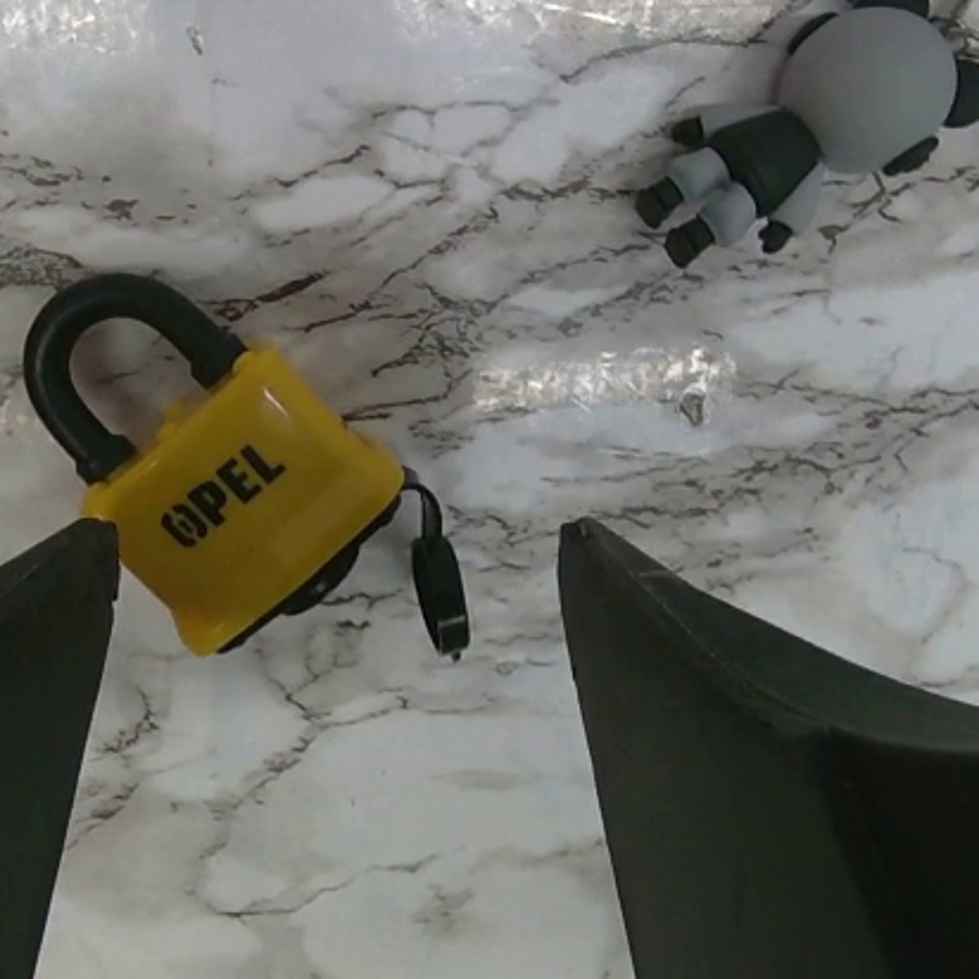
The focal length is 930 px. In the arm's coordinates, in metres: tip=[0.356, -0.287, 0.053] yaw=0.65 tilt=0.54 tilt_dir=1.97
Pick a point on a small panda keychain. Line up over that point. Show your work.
Small panda keychain: pixel (882, 74)
Going straight down, the gripper lands at: (329, 514)
Offset right in the image ≈ 0.092 m
Offset up in the image ≈ 0.070 m
Image right, in the arm's axes = (cos(yaw), sin(yaw)) = (cos(0.65), sin(0.65)) = (0.796, 0.605)
Image up, in the arm's axes = (-sin(yaw), cos(yaw)) = (-0.605, 0.796)
Move = offset right × image right + offset up × image up = 0.092 × (0.796, 0.605) + 0.070 × (-0.605, 0.796) = (0.031, 0.111) m
Target = tip + move = (0.356, -0.287) + (0.031, 0.111) = (0.387, -0.176) m
Distance to move = √(0.031² + 0.111²) = 0.115 m
Lined up before moving (within 0.02 m)? 0.115 ≥ 0.02, so no
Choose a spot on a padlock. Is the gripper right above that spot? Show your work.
Padlock: pixel (243, 514)
Going straight down, the gripper lands at: (329, 514)
Offset right in the image ≈ -0.014 m
Offset up in the image ≈ 0.000 m
Image right, in the arm's axes = (cos(yaw), sin(yaw)) = (cos(0.65), sin(0.65)) = (0.796, 0.605)
Image up, in the arm's axes = (-sin(yaw), cos(yaw)) = (-0.605, 0.796)
Move = offset right × image right + offset up × image up = -0.014 × (0.796, 0.605) + 0.000 × (-0.605, 0.796) = (-0.011, -0.008) m
Target = tip + move = (0.356, -0.287) + (-0.011, -0.008) = (0.345, -0.295) m
Distance to move = √((-0.011)² + (-0.008)²) = 0.014 m
Lined up (within 0.02 m)? 0.014 < 0.02, so yes
